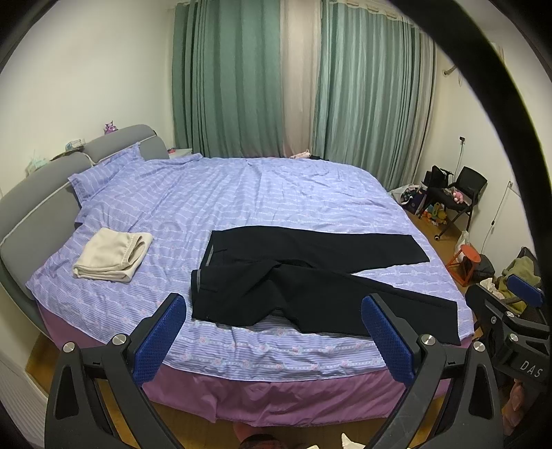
Say the depth of the point at x=147, y=172.
Answer:
Depth: 1107 millimetres.
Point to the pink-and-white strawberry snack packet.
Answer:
The camera can't see the pink-and-white strawberry snack packet from here.
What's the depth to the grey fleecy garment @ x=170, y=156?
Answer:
This image doesn't seem to have a grey fleecy garment in it.
What's the z-distance of the purple striped bed @ x=258, y=193 from the camera?
Answer:
Depth: 1089 millimetres.
Estimate the distance from the camera to the folded cream garment.
Answer:
Approximately 614 millimetres.
